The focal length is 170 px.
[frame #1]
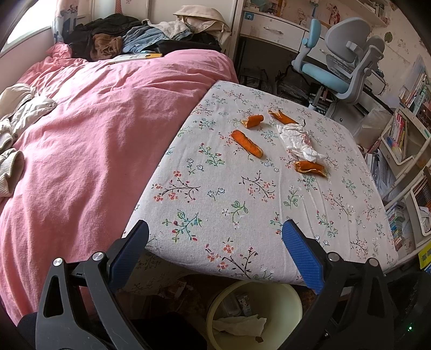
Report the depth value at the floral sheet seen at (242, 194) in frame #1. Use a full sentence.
The image puts the floral sheet seen at (242, 194) in frame #1 at a depth of 22 centimetres.
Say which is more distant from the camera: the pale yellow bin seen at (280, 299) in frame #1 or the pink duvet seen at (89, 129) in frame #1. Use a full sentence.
Between the pale yellow bin seen at (280, 299) in frame #1 and the pink duvet seen at (89, 129) in frame #1, the object deeper in the scene is the pale yellow bin.
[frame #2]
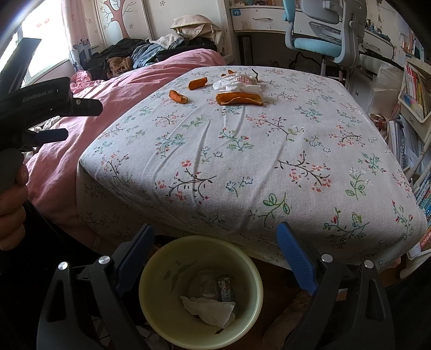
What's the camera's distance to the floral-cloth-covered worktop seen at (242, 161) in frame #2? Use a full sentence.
The camera is separated from the floral-cloth-covered worktop seen at (242, 161) in frame #2 by 16 centimetres.
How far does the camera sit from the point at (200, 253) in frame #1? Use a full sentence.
Along the camera's viewing axis, the point at (200, 253) in frame #1 is 16 centimetres out.
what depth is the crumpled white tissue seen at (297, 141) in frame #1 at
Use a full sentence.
The distance between the lens and the crumpled white tissue seen at (297, 141) in frame #1 is 29 centimetres.
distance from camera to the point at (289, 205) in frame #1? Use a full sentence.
Judging by eye, the point at (289, 205) in frame #1 is 22 centimetres from the camera.
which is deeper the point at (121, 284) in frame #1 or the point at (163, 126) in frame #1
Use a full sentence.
Between the point at (121, 284) in frame #1 and the point at (163, 126) in frame #1, the greater distance from the camera belongs to the point at (163, 126) in frame #1.
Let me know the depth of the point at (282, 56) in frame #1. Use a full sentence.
Measured from the camera, the point at (282, 56) in frame #1 is 119 centimetres away.
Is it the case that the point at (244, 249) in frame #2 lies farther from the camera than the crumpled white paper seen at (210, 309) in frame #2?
no
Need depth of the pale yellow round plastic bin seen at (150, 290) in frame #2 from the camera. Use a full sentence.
Along the camera's viewing axis, the pale yellow round plastic bin seen at (150, 290) in frame #2 is 26 centimetres out.
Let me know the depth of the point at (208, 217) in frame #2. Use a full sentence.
The image puts the point at (208, 217) in frame #2 at a depth of 16 centimetres.
